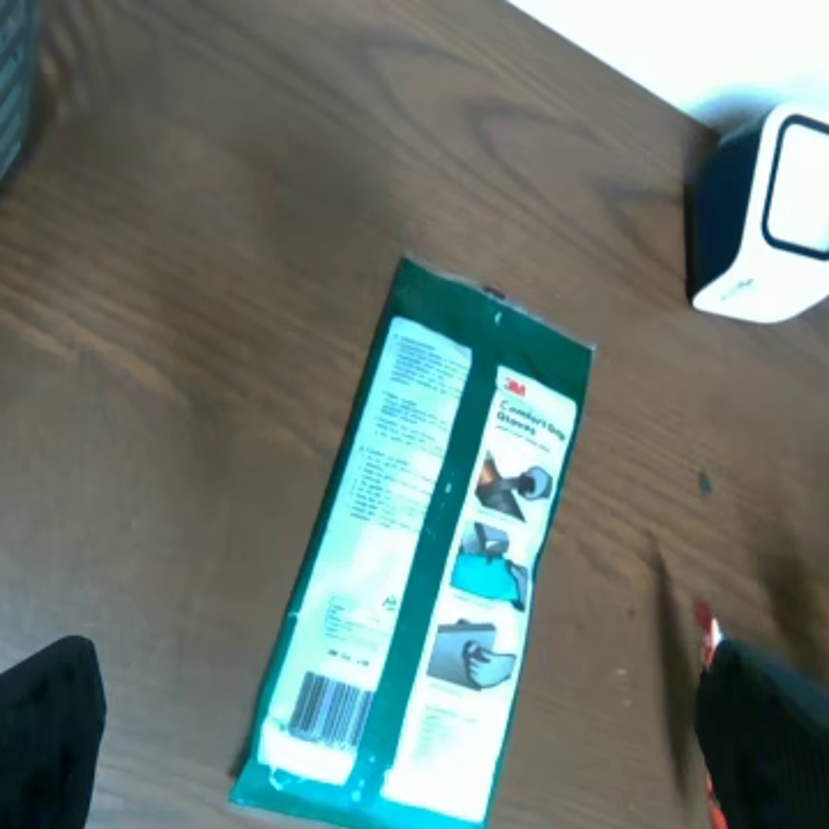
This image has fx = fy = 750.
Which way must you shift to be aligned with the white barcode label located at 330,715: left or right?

left

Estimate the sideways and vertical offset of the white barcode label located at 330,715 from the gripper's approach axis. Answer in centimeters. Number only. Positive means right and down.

-3.2, 22.0

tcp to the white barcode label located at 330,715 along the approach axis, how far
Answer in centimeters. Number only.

19.3

